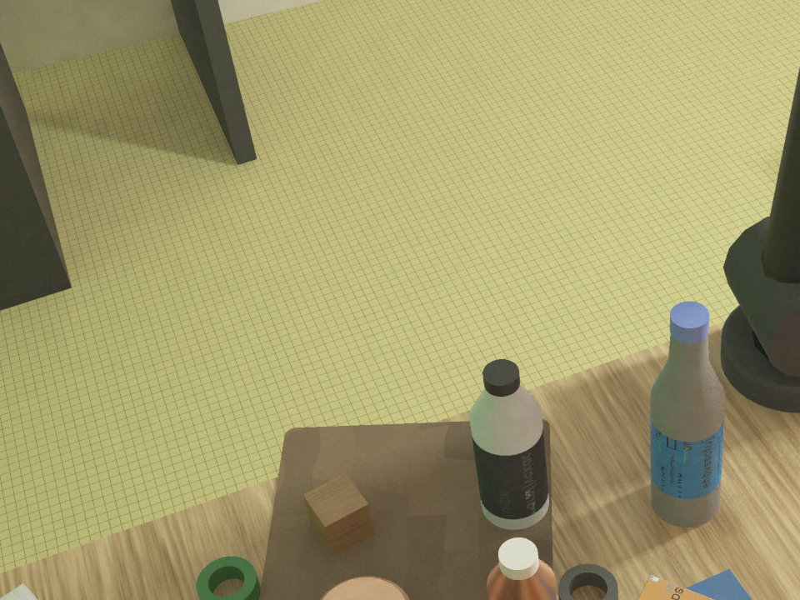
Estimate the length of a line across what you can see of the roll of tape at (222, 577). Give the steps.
Physical size ~ 5.3 cm
Opposite edges: (197, 577), (257, 577)
Size in pixels = 257 - 197 = 60 px
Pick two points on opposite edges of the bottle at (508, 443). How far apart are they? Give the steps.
Physical size ~ 6.0 cm
Opposite edges: (473, 449), (543, 439)
Size in pixels = sqrt((543 - 473)**2 + (449 - 439)**2) = 71 px
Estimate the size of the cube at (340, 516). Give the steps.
Physical size ~ 6.0 cm
Opposite edges: (323, 484), (355, 544)
Size in pixels = sqrt((355 - 323)**2 + (544 - 484)**2) = 68 px
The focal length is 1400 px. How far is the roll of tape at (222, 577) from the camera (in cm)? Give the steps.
Depth = focal length * physical size / size in pixels = 1400 * 5.3 / 60 = 123.7 cm
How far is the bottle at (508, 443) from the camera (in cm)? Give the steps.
Depth = focal length * physical size / size in pixels = 1400 * 6.0 / 71 = 118.3 cm
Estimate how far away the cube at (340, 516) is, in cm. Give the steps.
Depth = focal length * physical size / size in pixels = 1400 * 6.0 / 68 = 123.5 cm
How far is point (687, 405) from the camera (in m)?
1.123
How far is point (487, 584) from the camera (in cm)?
109.3
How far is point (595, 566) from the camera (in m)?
1.183
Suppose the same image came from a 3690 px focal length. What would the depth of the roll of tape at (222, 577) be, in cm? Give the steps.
Depth = focal length * physical size / size in pixels = 3690 * 5.3 / 60 = 325.9 cm
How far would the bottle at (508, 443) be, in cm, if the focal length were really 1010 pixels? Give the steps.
Depth = focal length * physical size / size in pixels = 1010 * 6.0 / 71 = 85.4 cm
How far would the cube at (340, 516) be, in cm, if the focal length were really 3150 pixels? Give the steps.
Depth = focal length * physical size / size in pixels = 3150 * 6.0 / 68 = 277.9 cm
